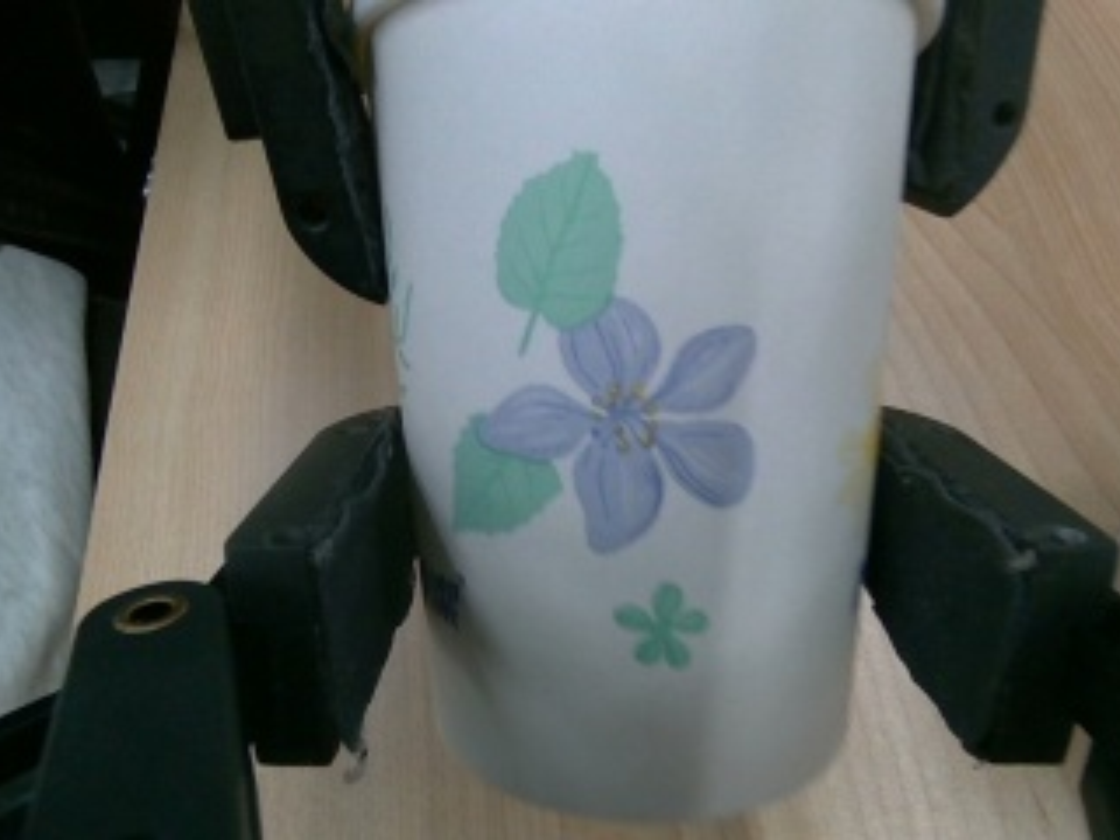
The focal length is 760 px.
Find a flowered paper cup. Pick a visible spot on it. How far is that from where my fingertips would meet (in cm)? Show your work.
Where the fingertips would meet: pixel (629, 463), depth ≈ 11.2 cm
Flowered paper cup: pixel (645, 148), depth ≈ 5.8 cm
Forward = object depth - fingertip depth = 5.8 - 11.2 = -5.4 cm
Right of the fingertips ≈ -0.3 cm
Down from the fingertips ≈ -2.7 cm
Distance = √(forward² + right² + down²) = √((-5.4)² + (-0.3)² + (-2.7)²) = 6.0 cm
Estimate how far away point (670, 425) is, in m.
0.06
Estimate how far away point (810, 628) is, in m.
0.07
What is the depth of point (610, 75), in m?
0.06
